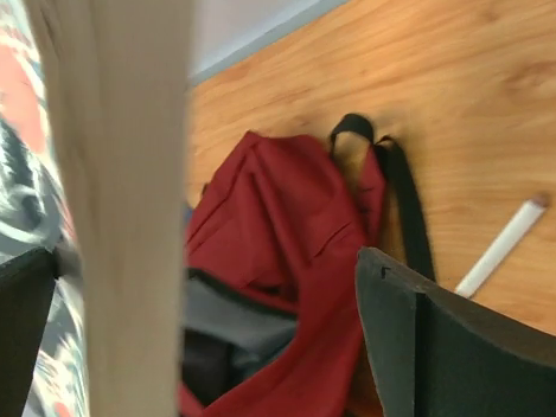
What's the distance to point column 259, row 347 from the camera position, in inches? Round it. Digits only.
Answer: 19
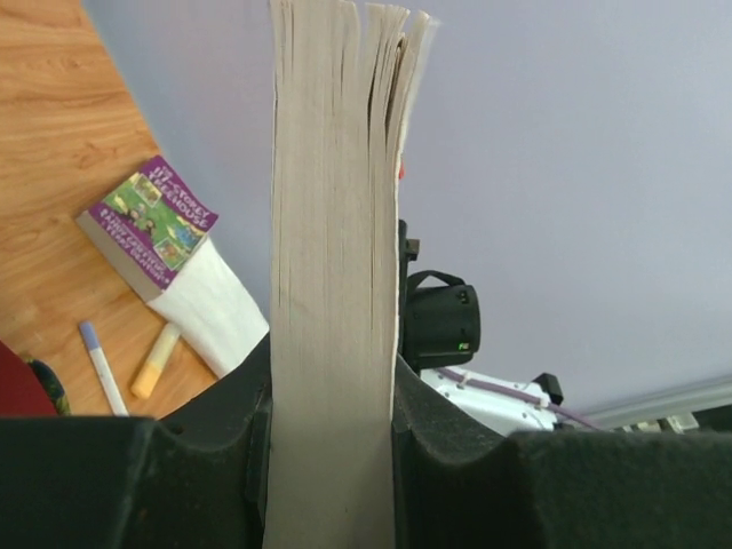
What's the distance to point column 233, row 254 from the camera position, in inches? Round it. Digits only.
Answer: 35
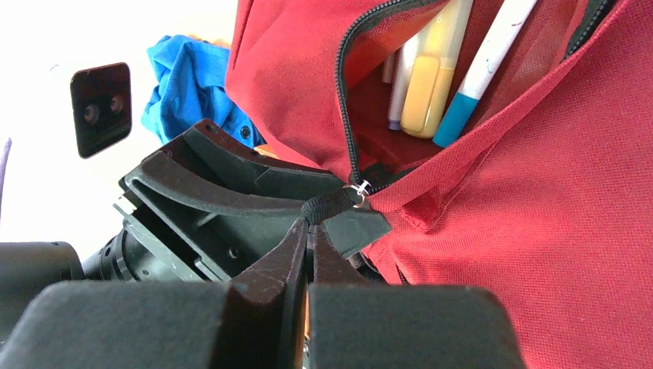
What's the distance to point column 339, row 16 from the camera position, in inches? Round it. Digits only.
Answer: 8
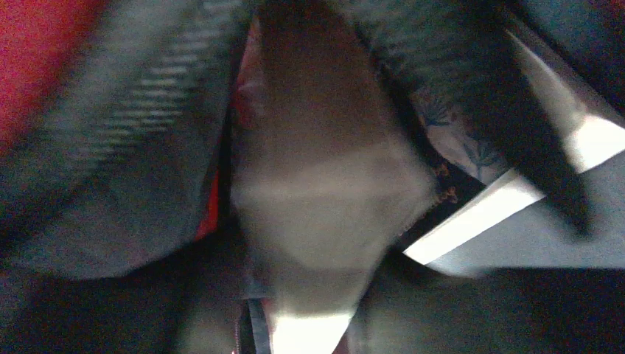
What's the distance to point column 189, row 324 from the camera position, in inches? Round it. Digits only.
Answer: 3
